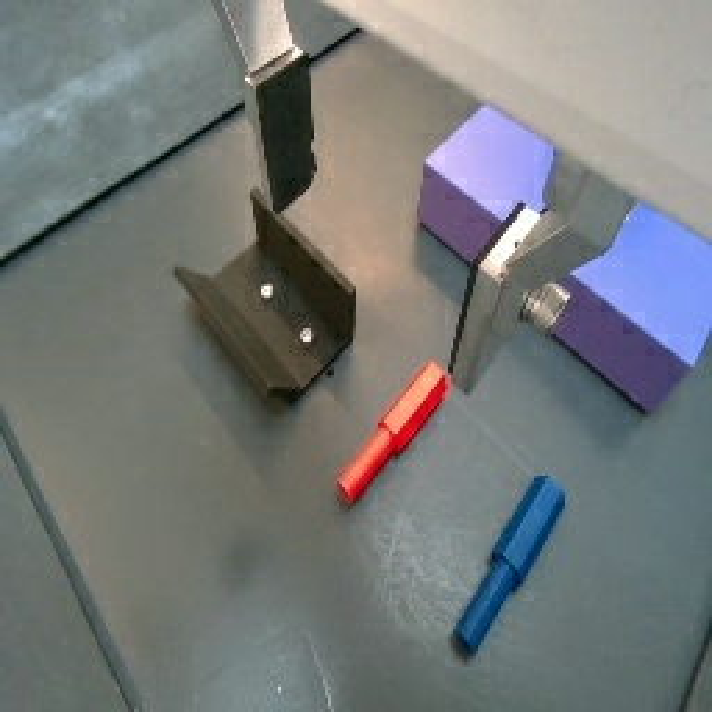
The camera sees pixel (318, 382) at a depth of 34 cm.
The camera sees pixel (279, 362) at a depth of 34 cm.
The camera sees pixel (657, 251) at a depth of 33 cm.
The camera sees pixel (184, 57) at a depth of 46 cm.
The camera sees pixel (318, 404) at a depth of 33 cm.
The camera sees pixel (154, 132) at a depth of 45 cm.
In camera coordinates, pixel (62, 59) has a depth of 41 cm.
Going straight from pixel (154, 132) to pixel (279, 362) covers 26 cm.
